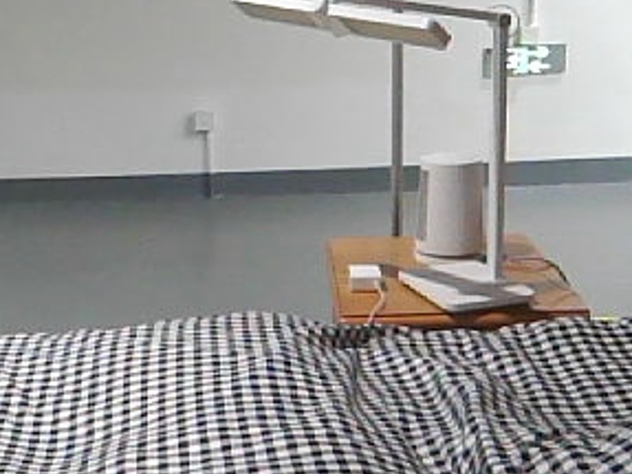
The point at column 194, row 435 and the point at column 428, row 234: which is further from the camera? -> the point at column 428, row 234
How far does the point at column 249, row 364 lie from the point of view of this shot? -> 4.1 feet
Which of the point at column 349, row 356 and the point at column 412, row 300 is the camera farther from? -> the point at column 412, row 300
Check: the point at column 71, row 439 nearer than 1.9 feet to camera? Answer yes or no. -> no
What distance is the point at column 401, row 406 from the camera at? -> 4.1 feet
